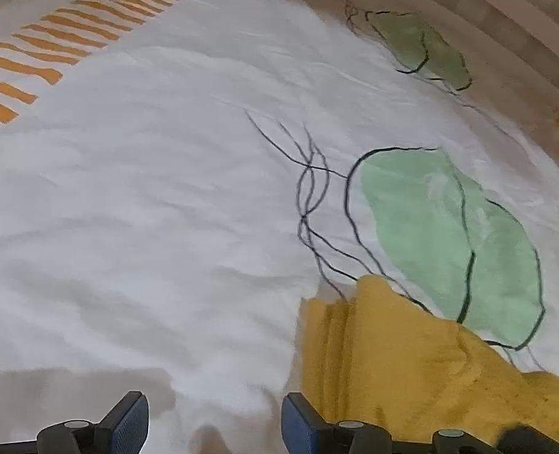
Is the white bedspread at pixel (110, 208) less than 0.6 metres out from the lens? Yes.
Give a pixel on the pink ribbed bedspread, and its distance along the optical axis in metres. Not visible.
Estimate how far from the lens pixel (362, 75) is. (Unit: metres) 0.593 metres.
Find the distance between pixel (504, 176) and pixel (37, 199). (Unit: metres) 0.561 metres.
